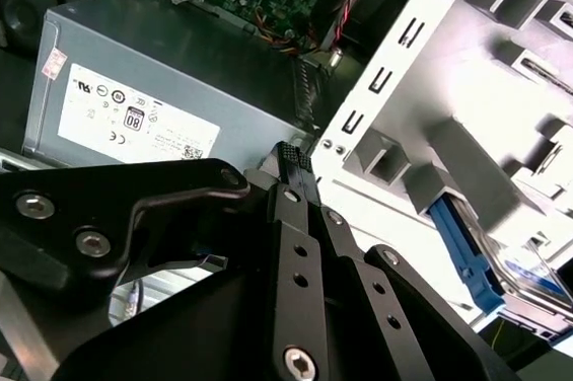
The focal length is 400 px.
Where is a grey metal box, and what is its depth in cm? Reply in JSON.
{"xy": [173, 57], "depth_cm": 20.3}
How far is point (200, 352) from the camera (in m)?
0.07
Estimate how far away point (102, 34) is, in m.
0.18
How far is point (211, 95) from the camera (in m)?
0.20
